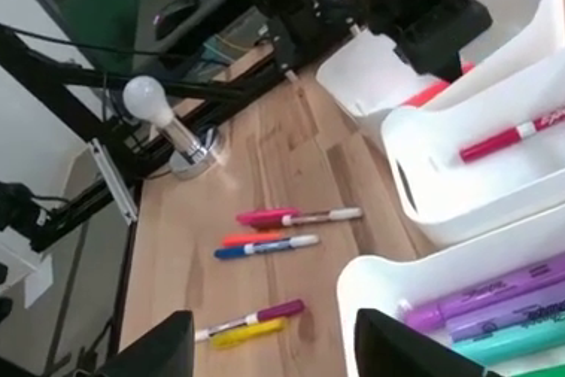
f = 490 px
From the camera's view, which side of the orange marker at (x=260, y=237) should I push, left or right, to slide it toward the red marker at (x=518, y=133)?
left
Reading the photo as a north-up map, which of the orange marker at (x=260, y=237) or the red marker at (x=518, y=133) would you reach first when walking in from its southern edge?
the orange marker
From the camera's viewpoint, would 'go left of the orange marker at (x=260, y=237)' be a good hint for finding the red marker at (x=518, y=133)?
no
